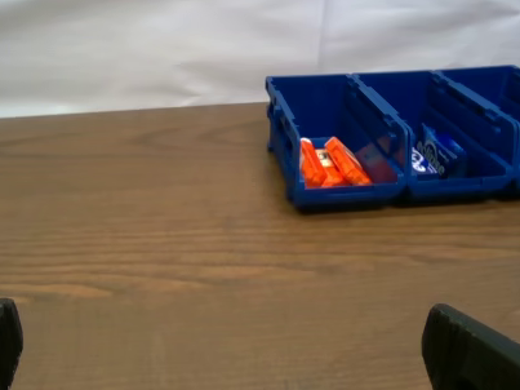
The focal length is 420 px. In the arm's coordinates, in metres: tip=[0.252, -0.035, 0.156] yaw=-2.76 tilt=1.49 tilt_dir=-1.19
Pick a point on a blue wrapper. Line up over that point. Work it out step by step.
Blue wrapper: pixel (444, 154)
Going straight down, the gripper lands: below the picture
Gap right in the picture ≈ 0.209 m
Gap up in the picture ≈ 0.312 m
Picture right, in the arm's axes = (cos(yaw), sin(yaw)) = (cos(-2.76), sin(-2.76)) = (-0.928, -0.372)
Picture up, in the arm's axes = (-sin(yaw), cos(yaw)) = (0.372, -0.928)
Move = gap right · picture right + gap up · picture up = 0.209 · (-0.928, -0.372) + 0.312 · (0.372, -0.928) = (-0.078, -0.367) m
Goal = tip + move = (0.252, -0.035) + (-0.078, -0.367) = (0.174, -0.402) m
Distance to move = √((-0.078)² + (-0.367)²) = 0.375 m
Lined up already (within 0.02 m)? 0.375 ≥ 0.02, so no
